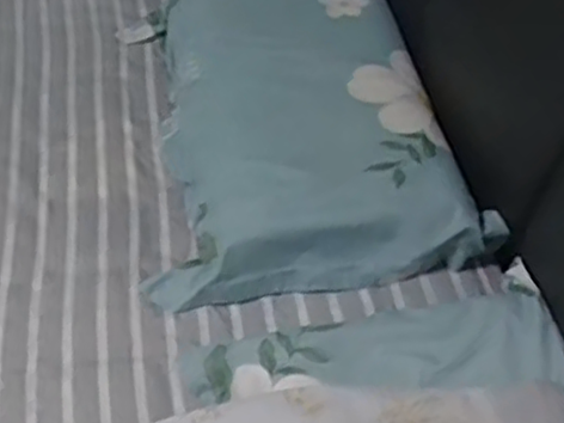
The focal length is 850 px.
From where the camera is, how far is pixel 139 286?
45.23 inches

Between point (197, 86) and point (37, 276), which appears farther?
point (197, 86)

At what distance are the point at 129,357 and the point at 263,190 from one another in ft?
1.029

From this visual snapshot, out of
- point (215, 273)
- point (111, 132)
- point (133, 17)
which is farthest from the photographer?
point (133, 17)

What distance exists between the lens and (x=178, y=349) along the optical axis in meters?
1.078

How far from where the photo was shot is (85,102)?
55.93 inches

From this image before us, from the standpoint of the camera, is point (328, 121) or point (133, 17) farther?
point (133, 17)

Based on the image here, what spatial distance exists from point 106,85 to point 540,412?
90.8 cm

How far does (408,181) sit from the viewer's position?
1146mm

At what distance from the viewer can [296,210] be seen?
1192mm

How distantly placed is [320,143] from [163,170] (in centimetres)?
25.2

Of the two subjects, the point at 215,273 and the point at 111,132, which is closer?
the point at 215,273

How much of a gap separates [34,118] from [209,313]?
500 mm

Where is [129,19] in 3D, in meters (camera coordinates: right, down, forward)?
(-0.278, -0.349, 1.561)

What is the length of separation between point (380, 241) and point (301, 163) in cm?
17.4

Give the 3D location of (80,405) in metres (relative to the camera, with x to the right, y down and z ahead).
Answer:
(-0.243, 0.235, 1.016)

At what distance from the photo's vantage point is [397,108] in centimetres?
124.9

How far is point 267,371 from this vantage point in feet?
3.119

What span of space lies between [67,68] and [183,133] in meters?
0.303

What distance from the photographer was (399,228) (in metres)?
1.125

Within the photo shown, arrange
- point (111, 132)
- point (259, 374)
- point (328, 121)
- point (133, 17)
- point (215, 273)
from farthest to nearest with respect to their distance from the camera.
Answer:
point (133, 17), point (111, 132), point (328, 121), point (215, 273), point (259, 374)

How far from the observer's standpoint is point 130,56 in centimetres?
148.2

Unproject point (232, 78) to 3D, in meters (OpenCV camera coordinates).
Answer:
(-0.075, -0.201, 1.291)
